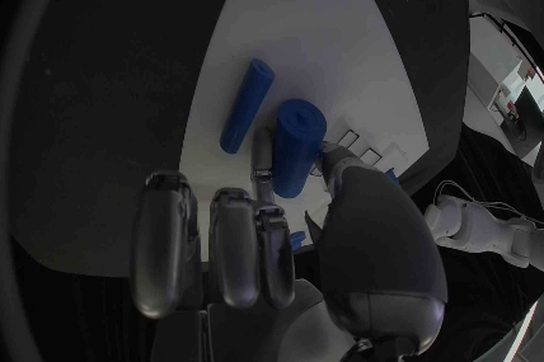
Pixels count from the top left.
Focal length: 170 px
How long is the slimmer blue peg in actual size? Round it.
5 cm
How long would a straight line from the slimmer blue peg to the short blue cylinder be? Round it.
4 cm
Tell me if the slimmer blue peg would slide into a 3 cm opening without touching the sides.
yes
